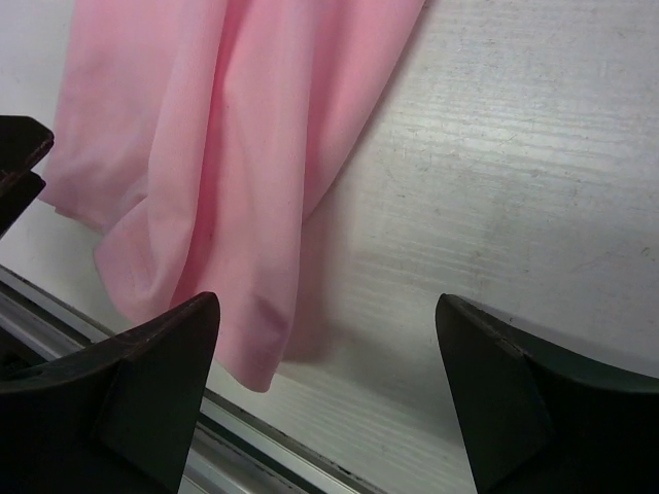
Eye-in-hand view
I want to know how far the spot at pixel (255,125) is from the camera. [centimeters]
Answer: ~15.7 centimeters
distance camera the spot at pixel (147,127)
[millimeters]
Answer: ~223 millimeters
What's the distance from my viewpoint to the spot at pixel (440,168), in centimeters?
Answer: ~14.9 centimeters
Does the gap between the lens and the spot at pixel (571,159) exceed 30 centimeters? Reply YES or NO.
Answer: NO
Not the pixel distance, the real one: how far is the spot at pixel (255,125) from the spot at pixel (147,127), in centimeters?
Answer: ~9.9 centimeters
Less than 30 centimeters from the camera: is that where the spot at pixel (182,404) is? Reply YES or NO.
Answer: YES
